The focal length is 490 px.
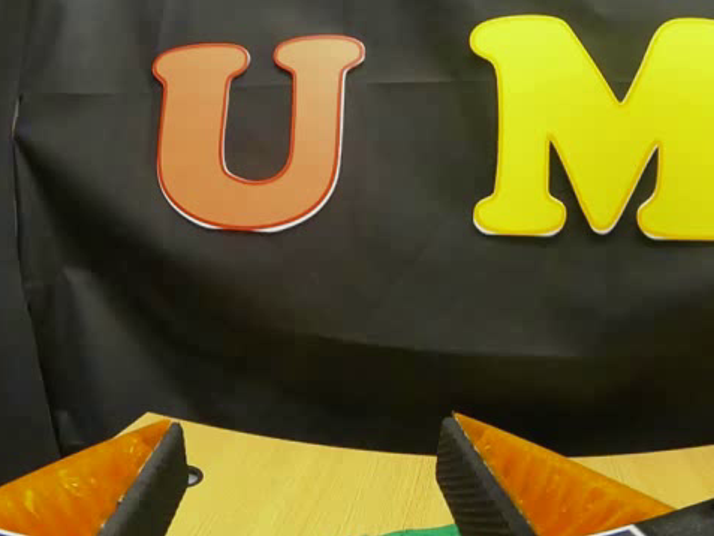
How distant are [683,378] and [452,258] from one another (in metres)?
0.38

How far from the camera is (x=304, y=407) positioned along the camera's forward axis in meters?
0.60

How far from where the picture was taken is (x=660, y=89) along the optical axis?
1.342 feet

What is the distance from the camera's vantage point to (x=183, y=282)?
571 millimetres

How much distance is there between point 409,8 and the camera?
44.2 cm

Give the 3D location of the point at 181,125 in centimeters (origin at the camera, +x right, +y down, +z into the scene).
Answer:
(-20.7, -18.9, 51.5)

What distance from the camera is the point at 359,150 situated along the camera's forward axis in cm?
49.6

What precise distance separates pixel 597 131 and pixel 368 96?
0.25m

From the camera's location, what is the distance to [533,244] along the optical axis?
19.47 inches

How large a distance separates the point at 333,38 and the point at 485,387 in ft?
1.61

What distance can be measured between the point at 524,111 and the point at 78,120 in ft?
1.81

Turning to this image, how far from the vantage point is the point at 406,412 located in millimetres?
580

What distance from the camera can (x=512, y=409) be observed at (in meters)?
0.56

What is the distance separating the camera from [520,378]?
0.54 m

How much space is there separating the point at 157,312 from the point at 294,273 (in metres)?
0.20

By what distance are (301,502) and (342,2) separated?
0.63 meters

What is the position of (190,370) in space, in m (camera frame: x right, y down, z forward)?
(-0.221, 0.164, 0.613)

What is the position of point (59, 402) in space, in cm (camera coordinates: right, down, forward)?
(-49.5, 28.0, 67.8)
